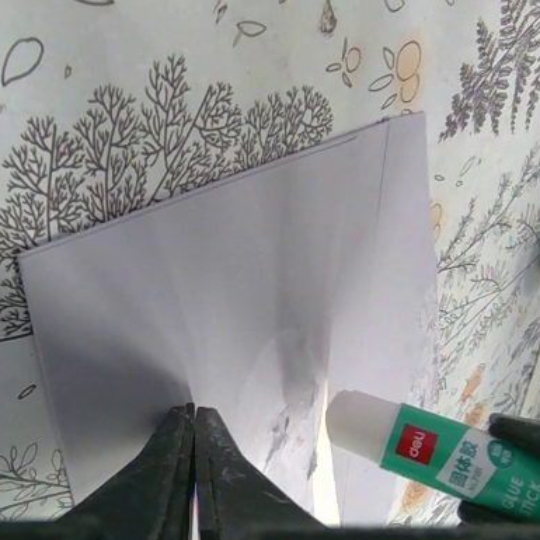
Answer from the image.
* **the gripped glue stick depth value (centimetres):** 15.7
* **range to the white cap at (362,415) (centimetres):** 16.5
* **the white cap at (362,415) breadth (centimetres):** 2.0
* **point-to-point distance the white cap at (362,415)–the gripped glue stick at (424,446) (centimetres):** 1.8
